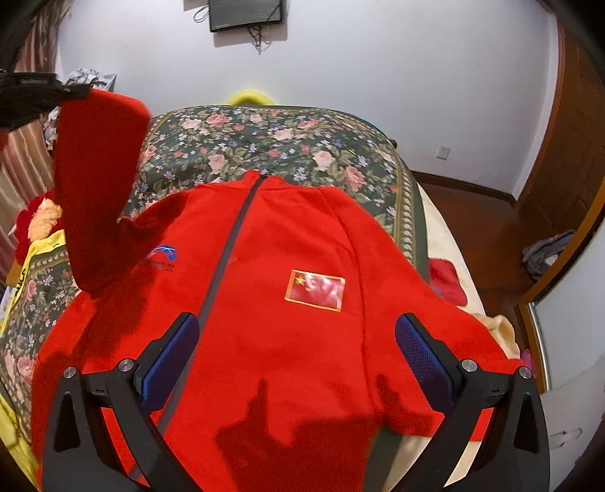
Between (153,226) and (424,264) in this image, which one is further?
(153,226)

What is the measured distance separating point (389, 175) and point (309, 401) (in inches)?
16.90

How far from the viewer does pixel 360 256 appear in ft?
0.88

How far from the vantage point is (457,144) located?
3.752ft

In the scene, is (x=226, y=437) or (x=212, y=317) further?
(x=212, y=317)

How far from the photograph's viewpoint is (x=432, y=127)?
3.624 ft

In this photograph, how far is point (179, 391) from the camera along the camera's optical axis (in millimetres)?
172

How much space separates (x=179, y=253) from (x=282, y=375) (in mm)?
196

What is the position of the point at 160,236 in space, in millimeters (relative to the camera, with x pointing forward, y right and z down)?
(313, -207, -21)

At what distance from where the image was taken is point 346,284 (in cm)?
24.6

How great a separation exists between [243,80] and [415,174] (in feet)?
4.03

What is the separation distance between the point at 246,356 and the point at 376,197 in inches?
13.72

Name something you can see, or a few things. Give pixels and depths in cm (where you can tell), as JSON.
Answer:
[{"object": "floral bedspread", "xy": [272, 136], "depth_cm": 51.1}, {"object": "red zip jacket", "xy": [287, 265], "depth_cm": 25.9}, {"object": "screen", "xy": [246, 13]}, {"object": "blue logo", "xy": [163, 257], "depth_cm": 27.2}, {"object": "wooden door", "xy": [567, 151]}]

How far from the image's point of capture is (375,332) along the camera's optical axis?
0.21 m

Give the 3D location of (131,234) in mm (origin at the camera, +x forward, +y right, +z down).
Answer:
(345, -297, -30)

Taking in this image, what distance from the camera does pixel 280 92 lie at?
1.08 metres

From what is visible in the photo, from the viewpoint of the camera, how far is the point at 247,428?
150mm

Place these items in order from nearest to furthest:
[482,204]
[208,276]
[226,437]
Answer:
[226,437]
[208,276]
[482,204]
